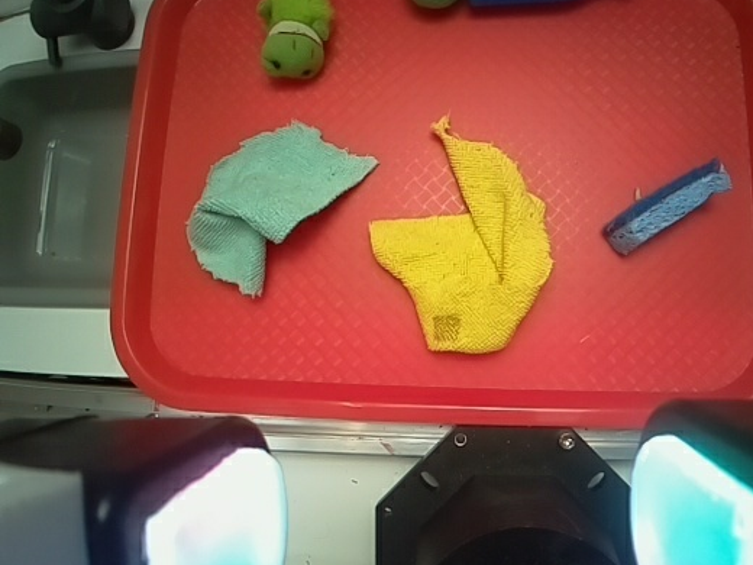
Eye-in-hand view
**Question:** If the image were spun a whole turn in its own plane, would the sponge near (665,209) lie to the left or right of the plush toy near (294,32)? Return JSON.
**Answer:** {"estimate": "right"}

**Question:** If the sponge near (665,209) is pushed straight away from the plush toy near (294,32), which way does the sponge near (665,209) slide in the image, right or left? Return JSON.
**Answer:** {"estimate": "right"}

